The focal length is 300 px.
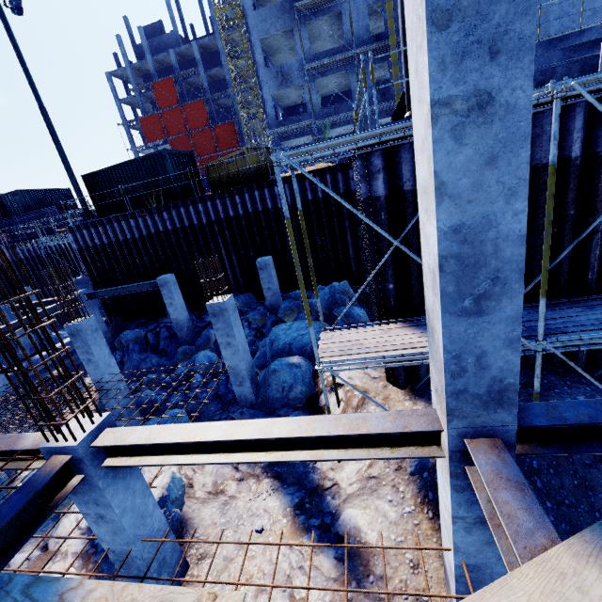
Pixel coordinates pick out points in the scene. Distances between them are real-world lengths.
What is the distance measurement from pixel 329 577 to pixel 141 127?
67086 mm

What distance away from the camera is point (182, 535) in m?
6.07

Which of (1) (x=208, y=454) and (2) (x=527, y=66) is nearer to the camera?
(2) (x=527, y=66)

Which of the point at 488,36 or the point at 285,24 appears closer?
the point at 488,36

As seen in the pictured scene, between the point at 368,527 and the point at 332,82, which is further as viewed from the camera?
the point at 332,82

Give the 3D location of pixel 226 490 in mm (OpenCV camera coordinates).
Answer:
(-1821, 4614, 7328)

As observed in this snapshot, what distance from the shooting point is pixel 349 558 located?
516 cm

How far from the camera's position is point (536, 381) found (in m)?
5.59

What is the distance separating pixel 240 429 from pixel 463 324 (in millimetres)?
2779

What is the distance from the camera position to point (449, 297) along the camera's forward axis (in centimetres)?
244

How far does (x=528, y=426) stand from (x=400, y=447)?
1.26 meters

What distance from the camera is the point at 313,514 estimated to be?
6.23 metres

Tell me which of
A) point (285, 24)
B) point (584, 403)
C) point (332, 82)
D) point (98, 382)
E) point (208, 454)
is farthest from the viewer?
point (332, 82)

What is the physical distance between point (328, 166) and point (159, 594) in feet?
46.7

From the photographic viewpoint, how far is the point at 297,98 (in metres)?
31.4

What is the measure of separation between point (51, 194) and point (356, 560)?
44.1m

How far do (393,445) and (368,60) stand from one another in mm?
30465

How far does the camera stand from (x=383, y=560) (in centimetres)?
372

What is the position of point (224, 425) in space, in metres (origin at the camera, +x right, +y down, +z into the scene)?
(-0.97, 1.58, 3.82)

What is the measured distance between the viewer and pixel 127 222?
16.0m

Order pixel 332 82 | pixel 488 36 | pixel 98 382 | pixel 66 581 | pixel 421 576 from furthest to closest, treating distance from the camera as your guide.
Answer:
pixel 332 82, pixel 98 382, pixel 421 576, pixel 66 581, pixel 488 36

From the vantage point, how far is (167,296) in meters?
14.4

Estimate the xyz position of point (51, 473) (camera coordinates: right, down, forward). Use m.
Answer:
(-3.03, 2.09, 3.65)
